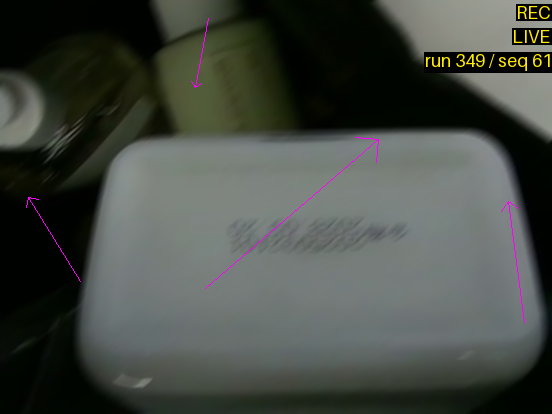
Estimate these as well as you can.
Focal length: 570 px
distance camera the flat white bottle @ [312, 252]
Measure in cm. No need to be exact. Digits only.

8

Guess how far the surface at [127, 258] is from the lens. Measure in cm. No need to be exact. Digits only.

8

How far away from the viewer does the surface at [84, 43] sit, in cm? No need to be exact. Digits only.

26

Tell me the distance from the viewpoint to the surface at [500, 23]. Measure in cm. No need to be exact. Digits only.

41

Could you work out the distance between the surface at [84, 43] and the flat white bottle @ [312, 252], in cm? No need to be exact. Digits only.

22

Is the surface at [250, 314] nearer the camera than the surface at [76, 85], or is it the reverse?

surface at [250, 314]

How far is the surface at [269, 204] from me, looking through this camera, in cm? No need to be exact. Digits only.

9

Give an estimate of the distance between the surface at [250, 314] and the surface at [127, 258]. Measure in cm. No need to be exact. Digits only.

2

